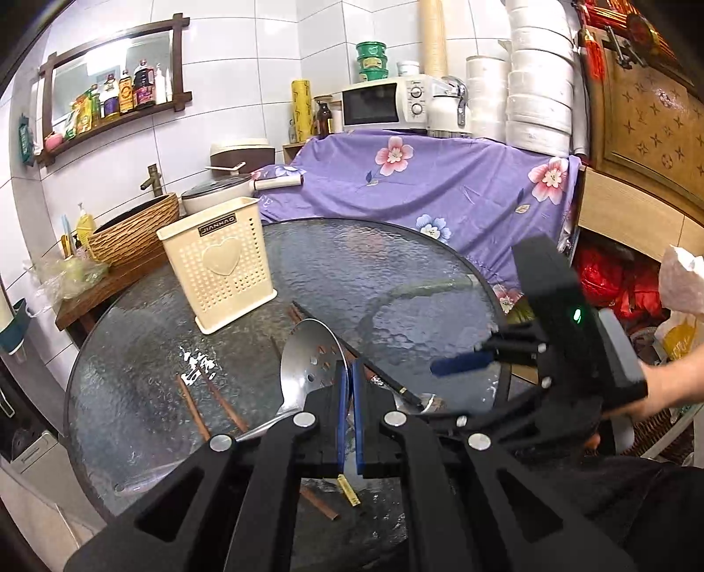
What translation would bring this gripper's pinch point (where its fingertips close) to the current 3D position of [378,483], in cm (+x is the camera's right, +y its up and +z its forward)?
(2.2, -11.7, 5.0)

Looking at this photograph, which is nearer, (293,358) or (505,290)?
(293,358)

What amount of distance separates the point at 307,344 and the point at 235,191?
84.4cm

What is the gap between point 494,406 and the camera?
225mm

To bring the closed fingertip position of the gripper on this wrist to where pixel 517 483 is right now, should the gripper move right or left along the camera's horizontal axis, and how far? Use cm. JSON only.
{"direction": "right", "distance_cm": 4.3}

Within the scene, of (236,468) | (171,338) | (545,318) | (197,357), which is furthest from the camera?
(171,338)

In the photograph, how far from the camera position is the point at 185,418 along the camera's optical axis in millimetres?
236

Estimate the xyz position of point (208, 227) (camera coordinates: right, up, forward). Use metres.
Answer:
(-0.179, 0.088, 0.298)

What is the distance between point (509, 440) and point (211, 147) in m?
1.340

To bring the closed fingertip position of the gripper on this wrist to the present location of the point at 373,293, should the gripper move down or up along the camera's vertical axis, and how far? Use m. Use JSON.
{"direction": "up", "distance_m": 0.040}

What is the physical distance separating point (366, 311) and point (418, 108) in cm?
93.6

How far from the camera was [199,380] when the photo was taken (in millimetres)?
283

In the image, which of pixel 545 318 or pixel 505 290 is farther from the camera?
pixel 505 290

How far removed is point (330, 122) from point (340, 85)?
10.16 inches

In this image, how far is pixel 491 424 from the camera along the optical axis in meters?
0.132

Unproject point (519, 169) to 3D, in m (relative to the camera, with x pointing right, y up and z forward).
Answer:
(0.517, 0.393, 0.642)

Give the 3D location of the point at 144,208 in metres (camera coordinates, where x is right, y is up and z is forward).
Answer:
(-0.859, 0.370, 0.834)

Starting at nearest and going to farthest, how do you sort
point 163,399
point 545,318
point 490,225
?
point 545,318
point 163,399
point 490,225

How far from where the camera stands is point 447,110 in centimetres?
72.0

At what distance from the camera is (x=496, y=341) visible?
20.6 centimetres

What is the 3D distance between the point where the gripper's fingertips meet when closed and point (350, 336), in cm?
20.4

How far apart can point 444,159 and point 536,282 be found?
87.8cm

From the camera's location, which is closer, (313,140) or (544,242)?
(544,242)

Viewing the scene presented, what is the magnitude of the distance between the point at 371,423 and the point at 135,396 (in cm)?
35.3

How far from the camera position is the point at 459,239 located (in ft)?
2.617

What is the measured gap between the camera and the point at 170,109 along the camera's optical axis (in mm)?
797

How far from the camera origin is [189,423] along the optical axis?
0.231 meters
